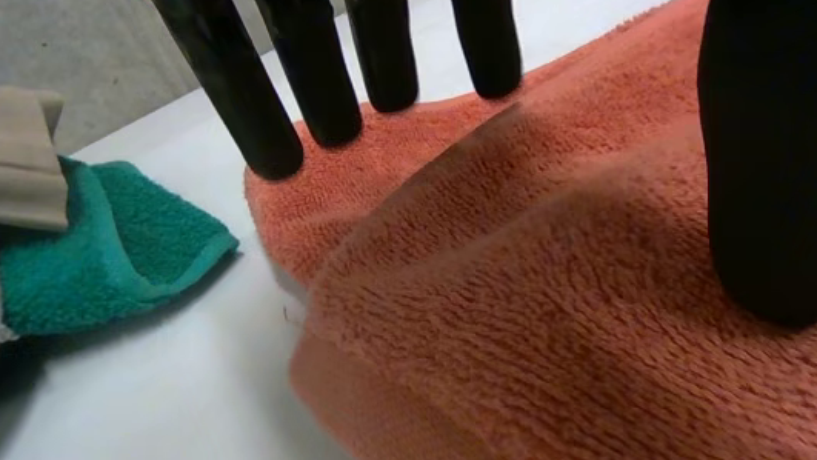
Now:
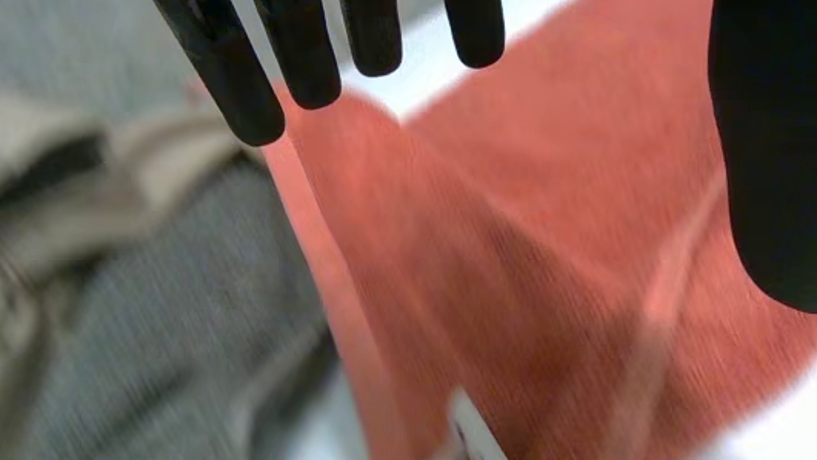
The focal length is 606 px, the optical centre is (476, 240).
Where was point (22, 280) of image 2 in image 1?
out of view
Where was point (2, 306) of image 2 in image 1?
out of view
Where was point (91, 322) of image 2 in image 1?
out of view
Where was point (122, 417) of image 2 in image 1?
out of view
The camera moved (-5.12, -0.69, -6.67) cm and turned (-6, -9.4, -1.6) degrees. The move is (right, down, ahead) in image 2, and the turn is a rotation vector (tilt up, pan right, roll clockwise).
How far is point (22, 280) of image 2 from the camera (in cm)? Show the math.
Same point in image 1: out of view, so can't triangulate
Estimated depth ≈ 19.4 cm
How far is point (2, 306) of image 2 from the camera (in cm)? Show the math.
Same point in image 1: out of view, so can't triangulate
Estimated depth ≈ 19.0 cm
